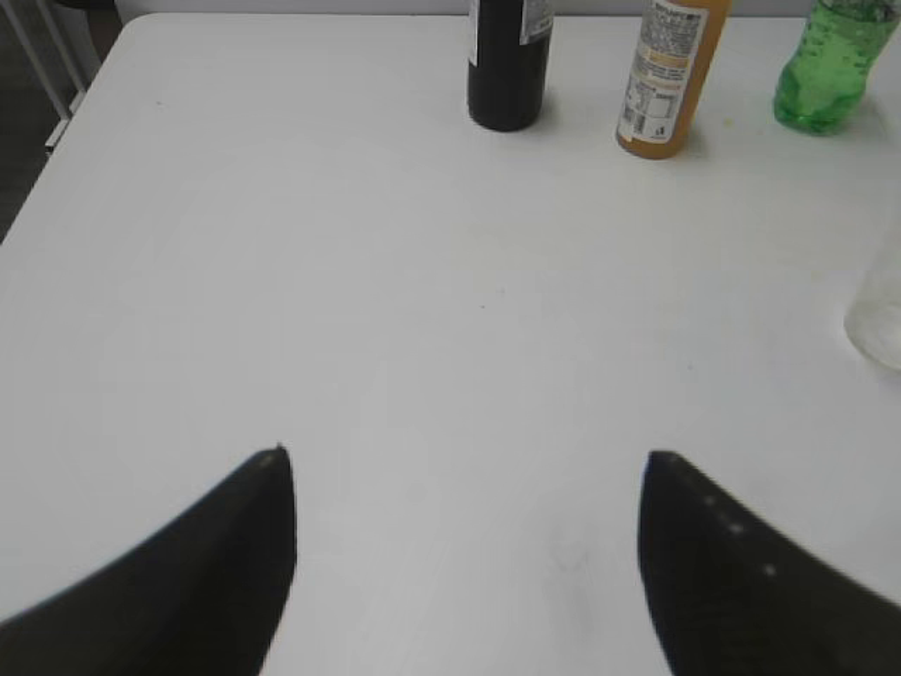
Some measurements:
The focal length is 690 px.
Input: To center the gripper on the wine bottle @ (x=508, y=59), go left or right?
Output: Going by the photo, right.
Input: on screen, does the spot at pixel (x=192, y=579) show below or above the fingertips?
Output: The spot at pixel (x=192, y=579) appears below the fingertips in the image.
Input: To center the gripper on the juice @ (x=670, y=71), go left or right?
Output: Going by the photo, right.
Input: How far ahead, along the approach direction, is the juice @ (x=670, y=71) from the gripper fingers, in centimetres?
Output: Still 40.2cm.
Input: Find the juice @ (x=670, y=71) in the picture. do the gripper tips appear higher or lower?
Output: The gripper tips are lower in the picture.
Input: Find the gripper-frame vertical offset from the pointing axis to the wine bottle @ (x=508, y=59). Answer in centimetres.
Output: Shift 7.2cm up.
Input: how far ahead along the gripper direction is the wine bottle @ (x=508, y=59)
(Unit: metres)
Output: Still 0.437m.
